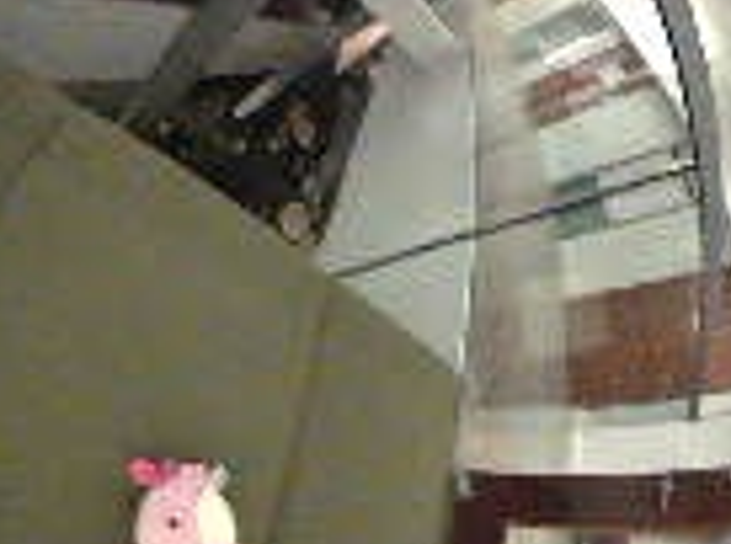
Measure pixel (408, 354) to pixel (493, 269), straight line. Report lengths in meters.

1.92

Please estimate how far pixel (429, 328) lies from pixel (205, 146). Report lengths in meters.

3.71

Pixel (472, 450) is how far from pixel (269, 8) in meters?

5.40

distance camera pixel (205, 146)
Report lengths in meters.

4.70

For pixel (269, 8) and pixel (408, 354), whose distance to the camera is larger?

pixel (269, 8)

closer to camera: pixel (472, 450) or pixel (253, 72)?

pixel (472, 450)

